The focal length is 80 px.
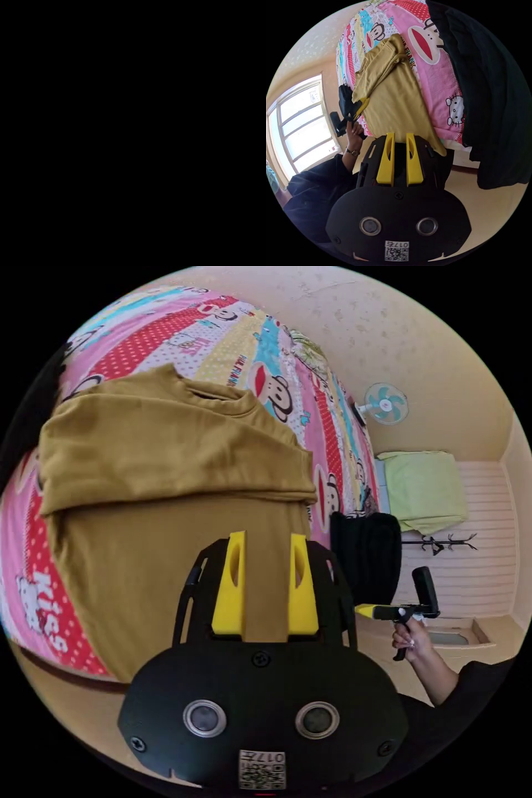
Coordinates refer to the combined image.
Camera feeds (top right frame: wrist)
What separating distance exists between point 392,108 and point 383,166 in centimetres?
25.8

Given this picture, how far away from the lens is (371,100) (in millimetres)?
368

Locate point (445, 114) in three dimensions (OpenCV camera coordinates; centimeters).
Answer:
(12.1, -5.4, 17.1)

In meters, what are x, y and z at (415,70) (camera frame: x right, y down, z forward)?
(0.050, -0.194, 0.181)

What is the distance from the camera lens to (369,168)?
68 millimetres

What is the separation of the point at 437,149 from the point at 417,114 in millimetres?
121

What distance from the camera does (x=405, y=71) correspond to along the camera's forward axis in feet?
0.646

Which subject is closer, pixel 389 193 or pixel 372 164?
pixel 389 193

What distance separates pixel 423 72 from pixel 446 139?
199mm

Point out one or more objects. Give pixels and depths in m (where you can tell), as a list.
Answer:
- larger black garment (487, 83)
- dark garment (345, 99): 0.482 m

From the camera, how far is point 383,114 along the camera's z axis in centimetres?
34.0

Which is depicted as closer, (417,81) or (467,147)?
(467,147)

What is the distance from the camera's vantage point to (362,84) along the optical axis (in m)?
0.334

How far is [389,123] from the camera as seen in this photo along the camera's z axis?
1.094 ft

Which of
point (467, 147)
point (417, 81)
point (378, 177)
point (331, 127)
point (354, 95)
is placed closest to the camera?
point (378, 177)

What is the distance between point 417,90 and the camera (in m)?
0.198

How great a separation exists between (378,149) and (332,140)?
1693mm

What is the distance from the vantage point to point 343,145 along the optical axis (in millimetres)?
1267
